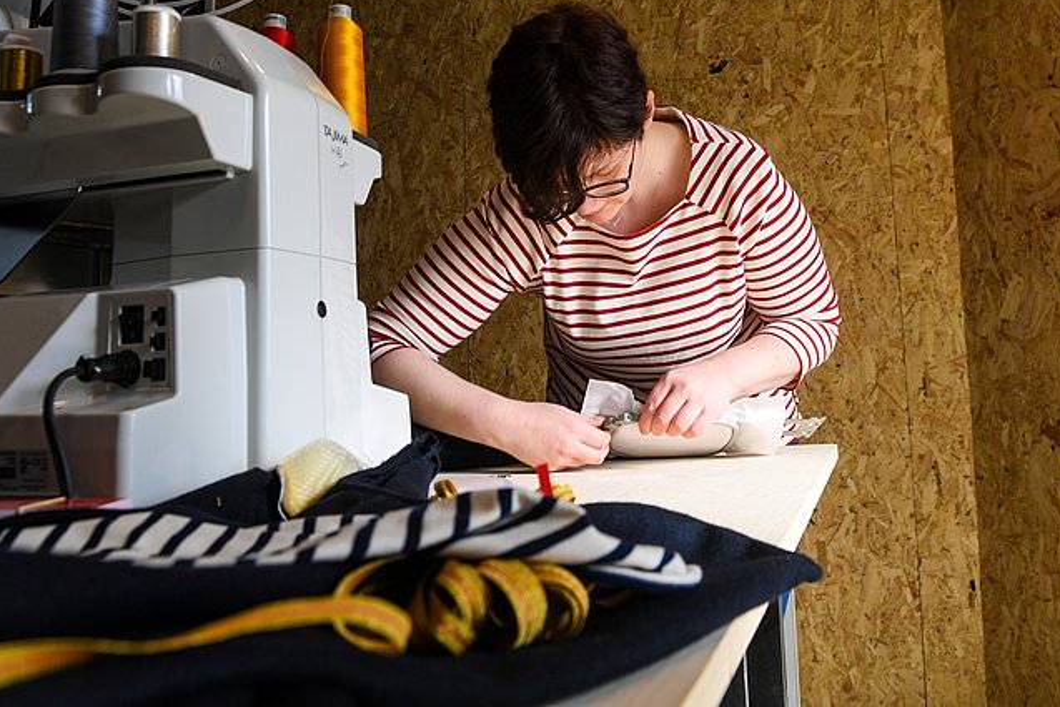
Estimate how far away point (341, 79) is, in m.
1.17
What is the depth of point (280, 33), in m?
1.11
